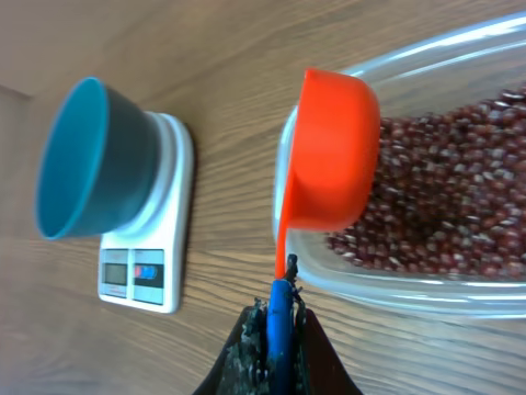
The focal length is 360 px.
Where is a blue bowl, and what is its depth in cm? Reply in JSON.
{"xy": [101, 151], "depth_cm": 30.1}
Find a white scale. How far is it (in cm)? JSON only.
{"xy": [143, 248], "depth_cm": 38.2}
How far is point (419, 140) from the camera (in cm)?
20.4
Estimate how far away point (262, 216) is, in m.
0.311
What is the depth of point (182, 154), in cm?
37.3
